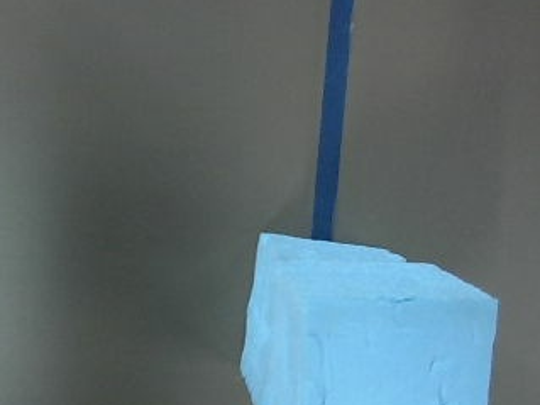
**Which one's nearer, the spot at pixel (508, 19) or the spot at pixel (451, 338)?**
The spot at pixel (451, 338).

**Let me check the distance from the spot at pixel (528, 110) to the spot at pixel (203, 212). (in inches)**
6.5 inches.

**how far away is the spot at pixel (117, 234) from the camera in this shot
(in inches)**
14.8 inches.

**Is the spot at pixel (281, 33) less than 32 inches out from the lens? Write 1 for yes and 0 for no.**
1

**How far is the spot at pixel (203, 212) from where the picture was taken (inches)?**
14.9 inches.

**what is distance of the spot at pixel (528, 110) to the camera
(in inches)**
15.5 inches.

